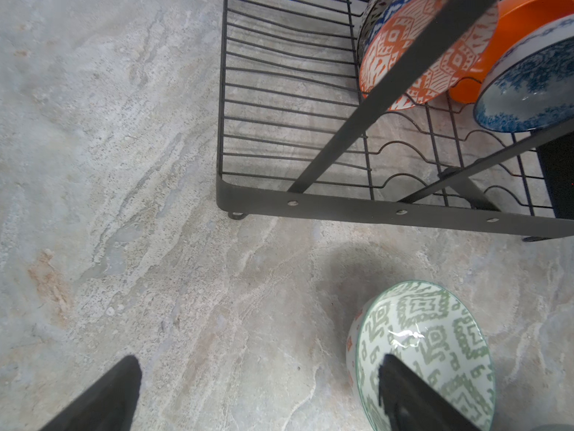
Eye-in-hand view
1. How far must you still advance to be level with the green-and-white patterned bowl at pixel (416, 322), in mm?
About 101 mm.
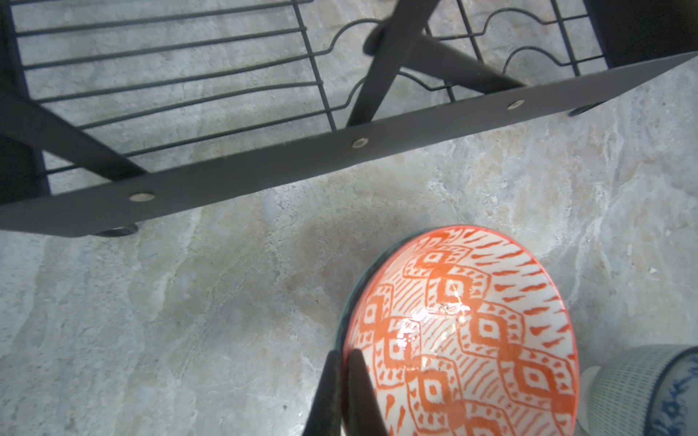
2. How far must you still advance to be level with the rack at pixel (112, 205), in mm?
About 25 mm.
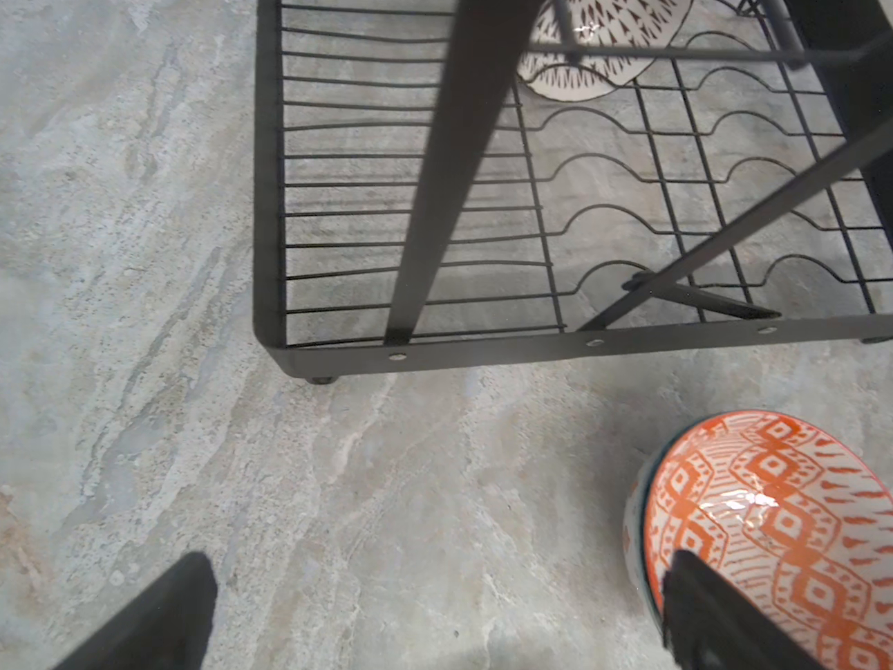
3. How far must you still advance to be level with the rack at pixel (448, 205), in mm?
About 41 mm.
